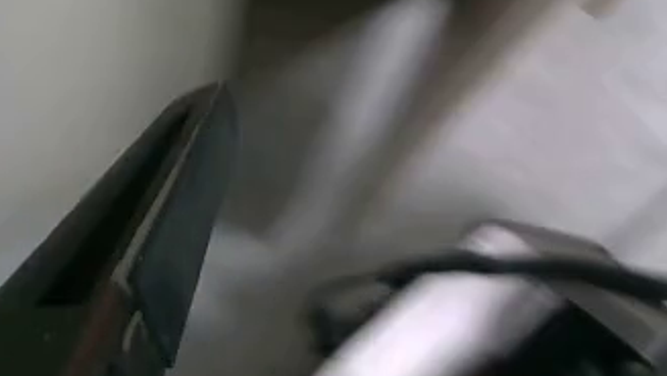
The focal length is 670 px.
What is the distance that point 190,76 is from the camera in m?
0.586

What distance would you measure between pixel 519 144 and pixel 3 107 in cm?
71.1

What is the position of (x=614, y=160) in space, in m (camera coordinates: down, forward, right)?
(-0.042, 1.010, 0.450)

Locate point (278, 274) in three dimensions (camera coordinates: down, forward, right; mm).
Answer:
(102, 829, -62)

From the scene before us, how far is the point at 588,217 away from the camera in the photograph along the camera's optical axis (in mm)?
969

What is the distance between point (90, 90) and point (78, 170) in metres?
0.134

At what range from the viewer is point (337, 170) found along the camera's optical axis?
2.872 feet

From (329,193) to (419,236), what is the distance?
133mm

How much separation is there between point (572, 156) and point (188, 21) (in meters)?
0.685

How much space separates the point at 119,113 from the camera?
556mm

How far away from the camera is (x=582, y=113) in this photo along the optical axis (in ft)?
3.322

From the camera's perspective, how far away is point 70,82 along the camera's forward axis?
46.1 centimetres

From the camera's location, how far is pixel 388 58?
3.040 feet

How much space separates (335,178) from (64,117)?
16.59 inches

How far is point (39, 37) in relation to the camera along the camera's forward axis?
1.285 feet

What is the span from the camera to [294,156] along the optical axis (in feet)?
2.835

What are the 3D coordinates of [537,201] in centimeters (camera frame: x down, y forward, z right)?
(2.0, 95.2, 30.1)
